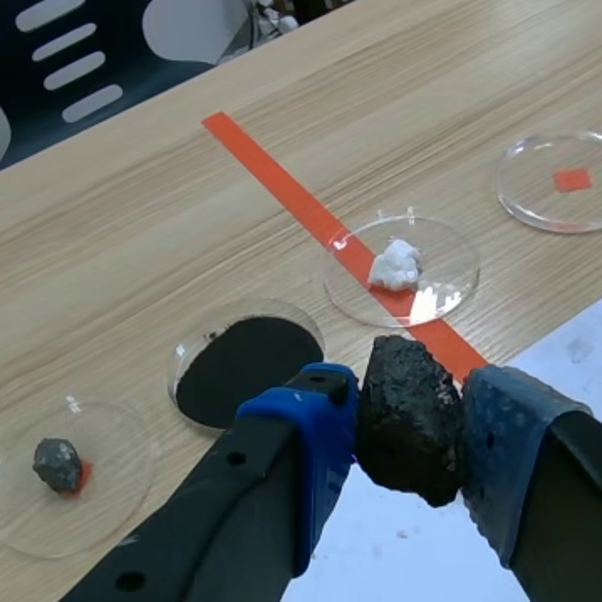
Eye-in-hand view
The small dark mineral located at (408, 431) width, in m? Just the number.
0.022
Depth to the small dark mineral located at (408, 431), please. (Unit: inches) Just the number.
5.4
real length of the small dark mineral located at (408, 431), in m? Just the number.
0.035
